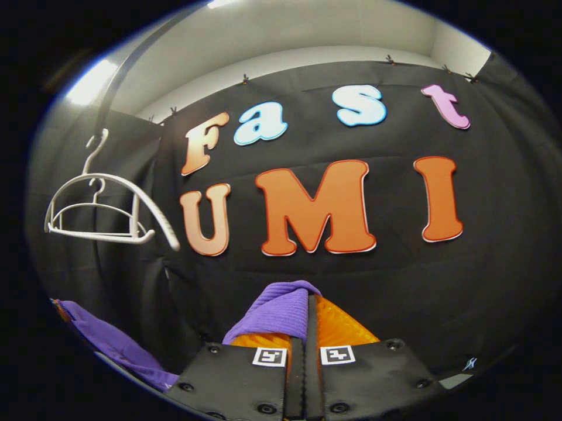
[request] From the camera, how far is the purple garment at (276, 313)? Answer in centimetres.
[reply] about 9.9 centimetres
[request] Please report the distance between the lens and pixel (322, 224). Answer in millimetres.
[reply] about 557 millimetres
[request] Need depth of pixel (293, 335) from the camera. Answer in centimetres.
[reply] about 7.8 centimetres
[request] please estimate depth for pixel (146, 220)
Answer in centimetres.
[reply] about 88.8 centimetres
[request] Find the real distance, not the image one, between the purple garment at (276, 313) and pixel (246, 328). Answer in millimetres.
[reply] about 22 millimetres
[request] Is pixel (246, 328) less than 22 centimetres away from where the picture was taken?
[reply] yes
